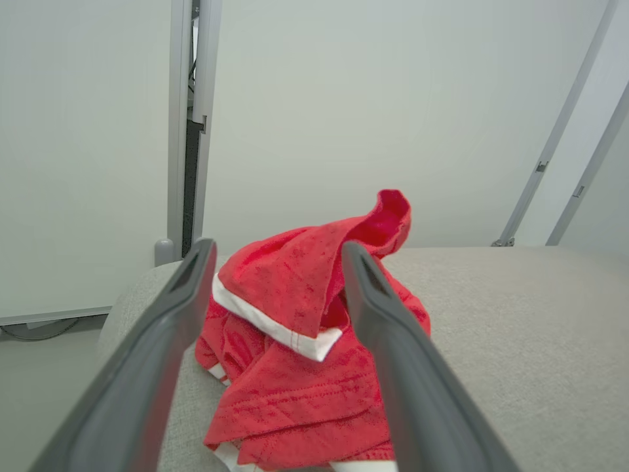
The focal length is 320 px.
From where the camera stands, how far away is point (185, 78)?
52.7 cm

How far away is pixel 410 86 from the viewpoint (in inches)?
28.45

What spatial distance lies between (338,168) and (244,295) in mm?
580

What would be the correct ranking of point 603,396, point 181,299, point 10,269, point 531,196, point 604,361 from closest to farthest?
point 181,299
point 603,396
point 604,361
point 10,269
point 531,196

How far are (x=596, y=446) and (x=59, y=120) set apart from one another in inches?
29.51

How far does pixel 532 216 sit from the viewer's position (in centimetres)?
101.9

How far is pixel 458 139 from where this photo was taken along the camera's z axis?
86.0 cm

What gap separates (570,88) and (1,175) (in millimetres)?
1366

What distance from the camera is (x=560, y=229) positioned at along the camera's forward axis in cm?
94.9

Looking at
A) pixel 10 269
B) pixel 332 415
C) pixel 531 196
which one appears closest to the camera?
pixel 332 415

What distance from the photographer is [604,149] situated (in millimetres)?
838

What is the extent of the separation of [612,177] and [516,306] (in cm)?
68.1

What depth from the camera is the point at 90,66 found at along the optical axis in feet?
1.492

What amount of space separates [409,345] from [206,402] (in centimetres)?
21.1

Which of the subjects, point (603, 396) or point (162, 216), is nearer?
point (603, 396)

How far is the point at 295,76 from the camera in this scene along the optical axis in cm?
60.4

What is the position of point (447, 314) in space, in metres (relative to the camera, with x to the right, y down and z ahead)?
(0.150, 0.090, 0.382)

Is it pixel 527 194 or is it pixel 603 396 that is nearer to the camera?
pixel 603 396

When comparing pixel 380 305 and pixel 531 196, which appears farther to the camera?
pixel 531 196

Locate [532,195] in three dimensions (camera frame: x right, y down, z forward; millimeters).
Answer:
(664, -125, 1039)

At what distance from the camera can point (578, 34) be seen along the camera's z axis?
2.840ft

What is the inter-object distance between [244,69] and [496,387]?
0.580 metres

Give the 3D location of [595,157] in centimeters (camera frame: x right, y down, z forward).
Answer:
(70.9, -20.0, 85.7)
